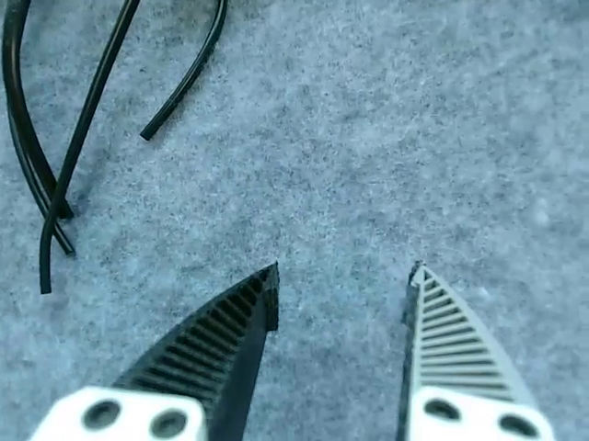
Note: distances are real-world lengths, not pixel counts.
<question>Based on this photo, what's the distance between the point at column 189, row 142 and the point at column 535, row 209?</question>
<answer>around 12 cm</answer>
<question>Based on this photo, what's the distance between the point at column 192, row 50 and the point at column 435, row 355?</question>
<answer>around 14 cm</answer>
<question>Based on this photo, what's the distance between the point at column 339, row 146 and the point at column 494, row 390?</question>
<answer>around 9 cm</answer>
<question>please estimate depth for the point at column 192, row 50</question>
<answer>around 16 cm</answer>
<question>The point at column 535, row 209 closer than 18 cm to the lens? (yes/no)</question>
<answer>yes</answer>
